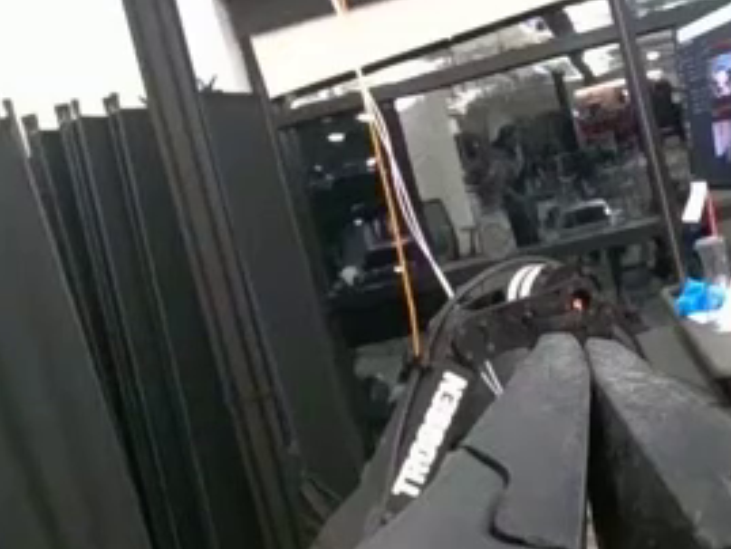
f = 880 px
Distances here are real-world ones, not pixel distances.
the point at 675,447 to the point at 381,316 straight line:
385.3 cm.
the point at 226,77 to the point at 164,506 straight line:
177.4 cm.
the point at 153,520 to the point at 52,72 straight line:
143.6 cm.
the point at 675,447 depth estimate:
7.2 cm.
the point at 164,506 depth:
284.1 cm.
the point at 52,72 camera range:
295.1 cm.
